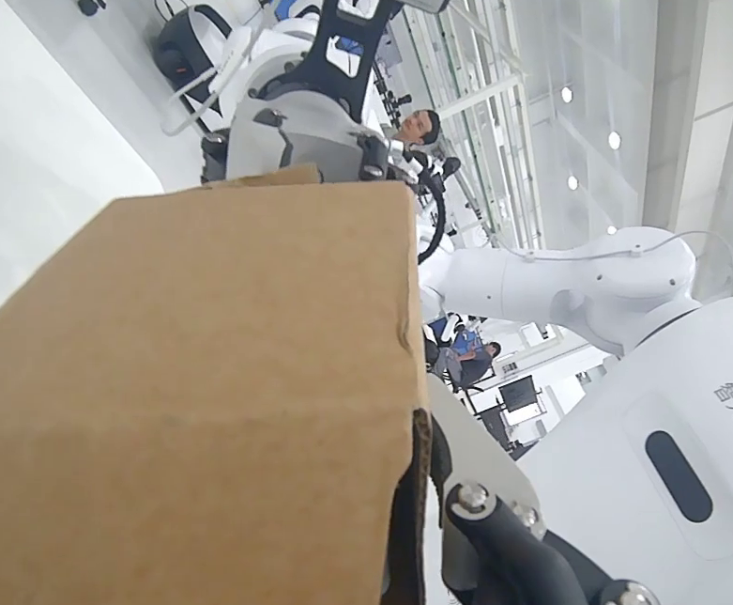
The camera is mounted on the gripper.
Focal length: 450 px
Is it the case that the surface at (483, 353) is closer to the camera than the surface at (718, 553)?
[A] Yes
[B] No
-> [B]
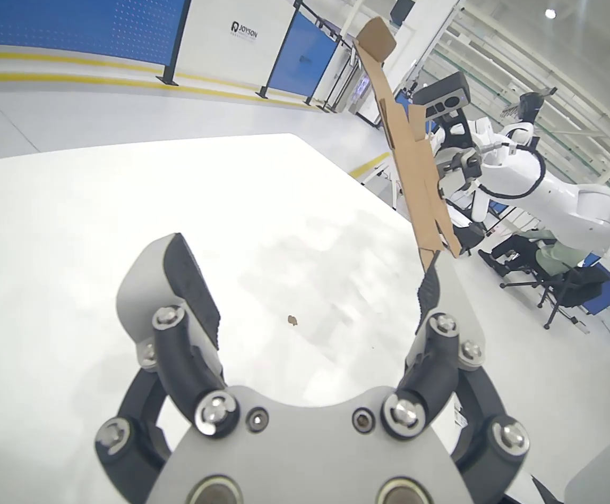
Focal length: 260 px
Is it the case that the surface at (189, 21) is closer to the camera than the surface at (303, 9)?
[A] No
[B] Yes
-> [B]
